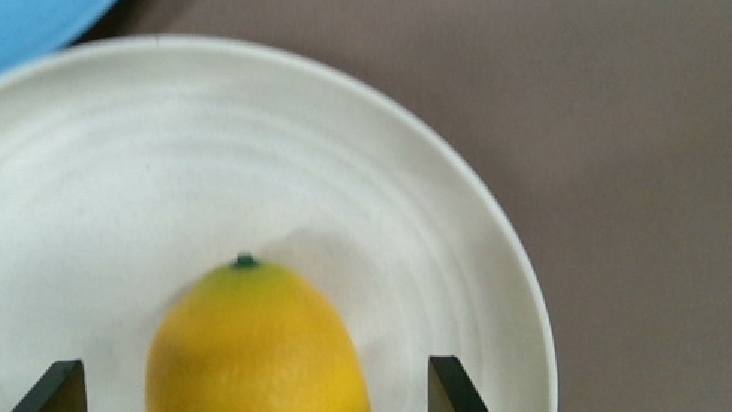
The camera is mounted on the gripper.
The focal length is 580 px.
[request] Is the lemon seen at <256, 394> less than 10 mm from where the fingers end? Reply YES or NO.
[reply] NO
